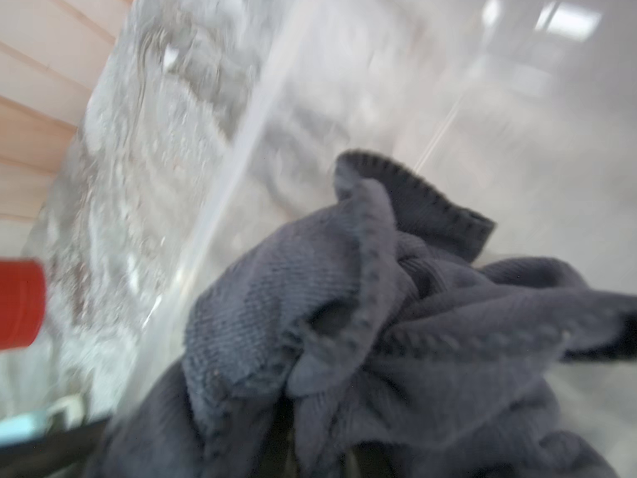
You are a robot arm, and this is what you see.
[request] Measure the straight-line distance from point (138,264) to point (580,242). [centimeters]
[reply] 29.2
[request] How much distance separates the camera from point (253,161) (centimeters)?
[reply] 19.7
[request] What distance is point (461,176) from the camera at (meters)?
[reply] 0.136
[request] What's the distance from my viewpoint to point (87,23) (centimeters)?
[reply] 32.3
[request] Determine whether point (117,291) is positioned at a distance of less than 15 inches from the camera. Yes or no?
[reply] yes
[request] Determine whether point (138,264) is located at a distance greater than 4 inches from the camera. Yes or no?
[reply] yes
